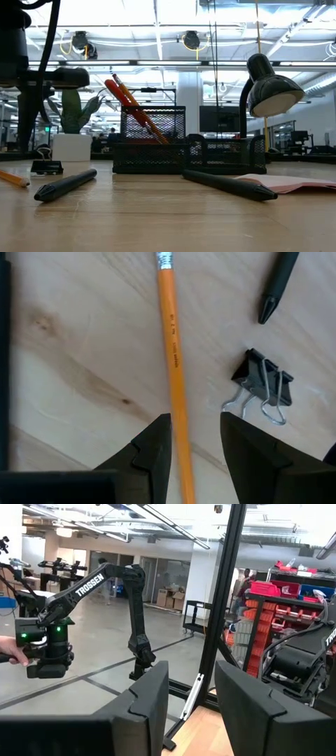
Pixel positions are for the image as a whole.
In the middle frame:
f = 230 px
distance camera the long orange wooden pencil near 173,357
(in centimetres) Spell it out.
twelve centimetres

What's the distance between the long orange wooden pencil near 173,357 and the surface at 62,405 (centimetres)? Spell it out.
six centimetres

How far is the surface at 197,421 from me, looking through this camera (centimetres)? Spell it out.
thirteen centimetres

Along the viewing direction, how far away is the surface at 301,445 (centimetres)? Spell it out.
fifteen centimetres

